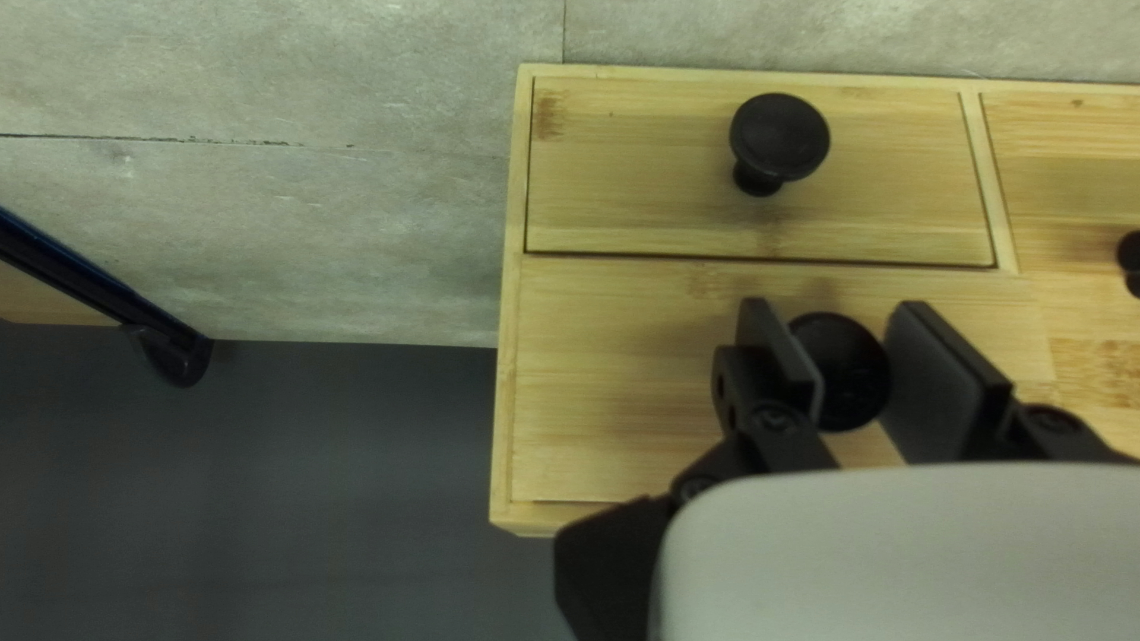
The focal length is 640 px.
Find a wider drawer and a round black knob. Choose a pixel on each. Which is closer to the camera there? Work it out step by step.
Wider drawer: at (635, 194), depth ≈ 21.0 cm
Round black knob: at (778, 132), depth ≈ 18.9 cm
Depths: 18.9 < 21.0
Closer: round black knob
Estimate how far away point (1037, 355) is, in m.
0.195
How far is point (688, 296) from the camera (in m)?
0.195
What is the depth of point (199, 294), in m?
0.471
